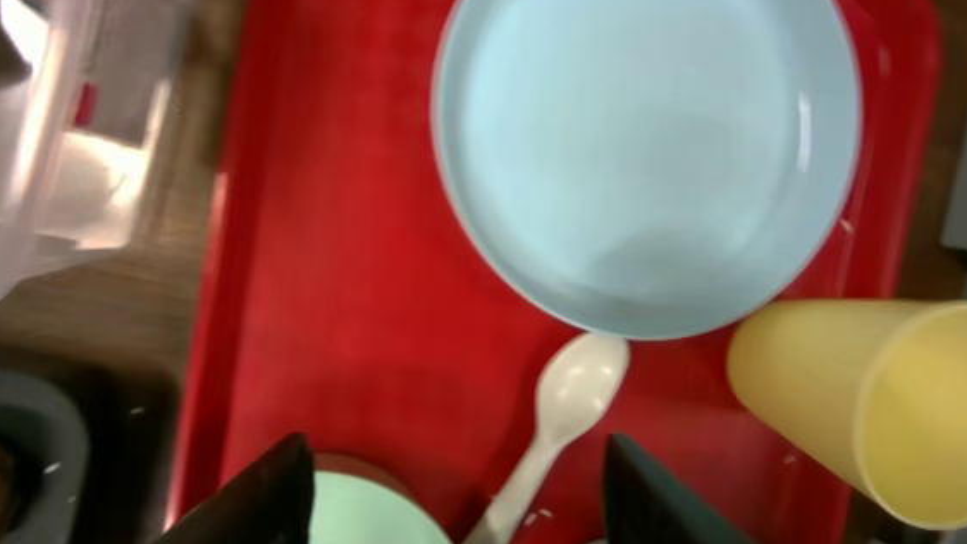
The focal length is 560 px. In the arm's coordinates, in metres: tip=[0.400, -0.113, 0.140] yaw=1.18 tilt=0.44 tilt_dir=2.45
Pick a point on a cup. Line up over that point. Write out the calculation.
Cup: pixel (914, 422)
Where the gripper would land: (412, 327)
Offset right in the picture ≈ 0.198 m
Offset up in the picture ≈ -0.032 m
Picture right, in the arm's axes = (cos(yaw), sin(yaw)) = (cos(1.18), sin(1.18)) = (0.381, 0.925)
Picture up, in the arm's axes = (-sin(yaw), cos(yaw)) = (-0.925, 0.381)
Move = offset right × picture right + offset up × picture up = 0.198 × (0.381, 0.925) + (-0.032) × (-0.925, 0.381) = (0.105, 0.171) m
Target = tip + move = (0.400, -0.113) + (0.105, 0.171) = (0.505, 0.058) m
Length of the move = √(0.105² + 0.171²) = 0.201 m
Lined up before moving (within 0.02 m)? 0.201 ≥ 0.02, so no
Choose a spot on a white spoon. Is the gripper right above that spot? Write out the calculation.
White spoon: pixel (585, 370)
Where the gripper would land: (412, 327)
Offset right in the picture ≈ 0.074 m
Offset up in the picture ≈ -0.017 m
Picture right, in the arm's axes = (cos(yaw), sin(yaw)) = (cos(1.18), sin(1.18)) = (0.381, 0.925)
Picture up, in the arm's axes = (-sin(yaw), cos(yaw)) = (-0.925, 0.381)
Move = offset right × picture right + offset up × picture up = 0.074 × (0.381, 0.925) + (-0.017) × (-0.925, 0.381) = (0.044, 0.062) m
Target = tip + move = (0.400, -0.113) + (0.044, 0.062) = (0.444, -0.051) m
Length of the move = √(0.044² + 0.062²) = 0.076 m
Lined up (within 0.02 m)? 0.076 ≥ 0.02, so no
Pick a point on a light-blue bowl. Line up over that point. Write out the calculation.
Light-blue bowl: pixel (646, 81)
Where the gripper would land: (412, 327)
Offset right in the picture ≈ 0.101 m
Offset up in the picture ≈ 0.109 m
Picture right, in the arm's axes = (cos(yaw), sin(yaw)) = (cos(1.18), sin(1.18)) = (0.381, 0.925)
Picture up, in the arm's axes = (-sin(yaw), cos(yaw)) = (-0.925, 0.381)
Move = offset right × picture right + offset up × picture up = 0.101 × (0.381, 0.925) + 0.109 × (-0.925, 0.381) = (-0.062, 0.135) m
Target = tip + move = (0.400, -0.113) + (-0.062, 0.135) = (0.338, 0.022) m
Length of the move = √((-0.062)² + 0.135²) = 0.149 m
Lined up before moving (within 0.02 m)? 0.149 ≥ 0.02, so no
